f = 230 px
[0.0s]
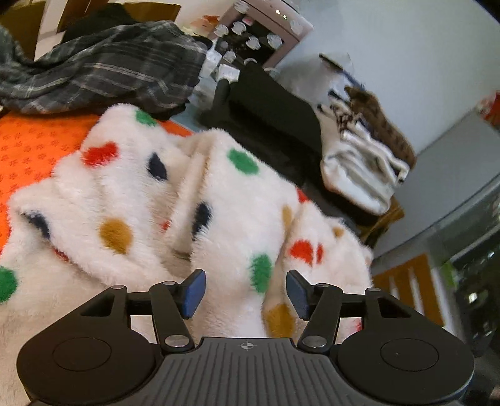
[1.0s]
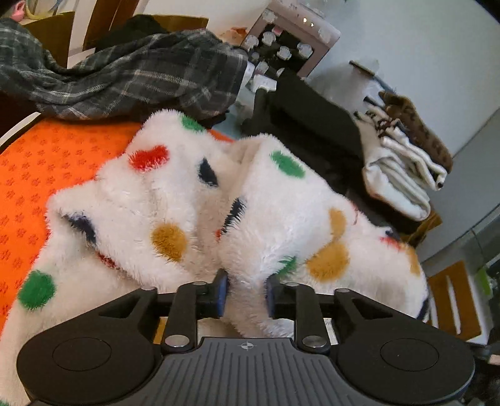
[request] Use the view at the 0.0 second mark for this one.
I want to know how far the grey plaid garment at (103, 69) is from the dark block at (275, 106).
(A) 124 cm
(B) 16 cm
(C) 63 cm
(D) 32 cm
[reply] (D) 32 cm
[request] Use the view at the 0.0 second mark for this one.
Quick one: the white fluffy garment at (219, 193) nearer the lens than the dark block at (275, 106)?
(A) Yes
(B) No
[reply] (A) Yes
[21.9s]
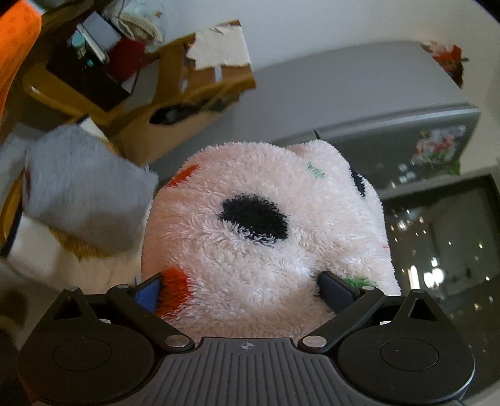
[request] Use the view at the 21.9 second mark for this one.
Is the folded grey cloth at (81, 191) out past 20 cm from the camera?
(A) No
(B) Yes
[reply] (B) Yes
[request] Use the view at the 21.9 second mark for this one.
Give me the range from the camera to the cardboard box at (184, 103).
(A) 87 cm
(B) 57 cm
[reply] (B) 57 cm
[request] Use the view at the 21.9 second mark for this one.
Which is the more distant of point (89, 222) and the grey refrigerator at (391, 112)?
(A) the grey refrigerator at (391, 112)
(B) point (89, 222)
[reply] (A) the grey refrigerator at (391, 112)
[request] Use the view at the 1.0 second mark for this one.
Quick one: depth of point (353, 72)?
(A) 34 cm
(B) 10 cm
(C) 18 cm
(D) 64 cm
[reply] (D) 64 cm
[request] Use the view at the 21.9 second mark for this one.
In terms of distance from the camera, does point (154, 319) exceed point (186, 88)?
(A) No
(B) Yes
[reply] (A) No
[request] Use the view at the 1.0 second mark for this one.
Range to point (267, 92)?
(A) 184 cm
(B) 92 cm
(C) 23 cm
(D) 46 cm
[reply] (D) 46 cm
